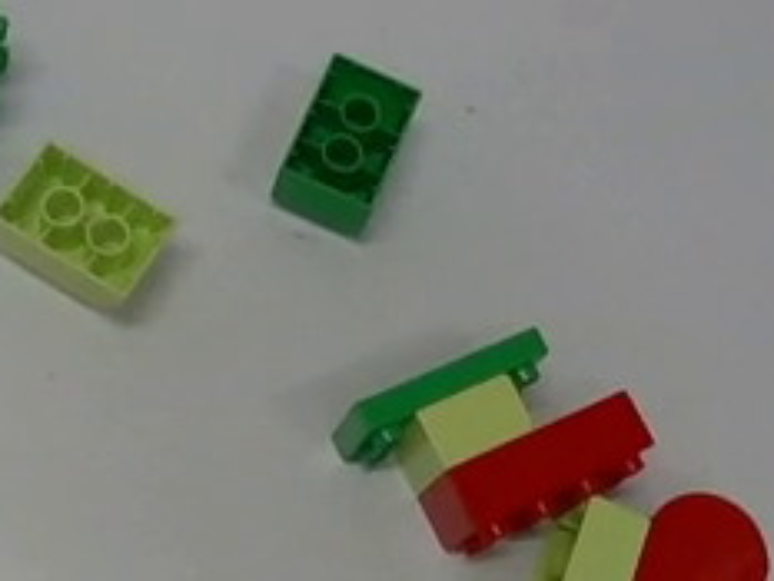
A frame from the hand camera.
Is the width of the yellow-green brick at x=84, y=227 larger than 2.3 centimetres? True or false?
true

Compared with 1.4 centimetres, is the dark green brick at x=347, y=144 narrower? True or false?
false

Camera stays still; the yellow-green brick at x=84, y=227 moves. Right or left to be horizontally centred?
right

